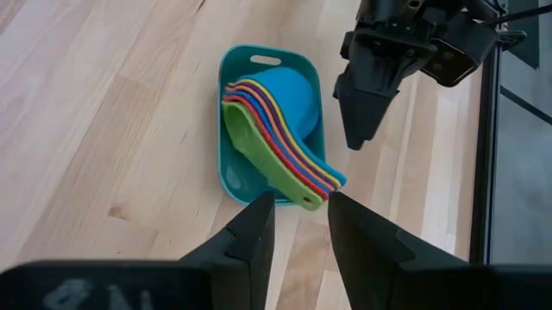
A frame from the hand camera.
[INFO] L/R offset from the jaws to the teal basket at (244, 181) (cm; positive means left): 4.5
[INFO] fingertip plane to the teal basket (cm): 17.7
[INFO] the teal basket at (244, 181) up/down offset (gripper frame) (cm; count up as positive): -7.8
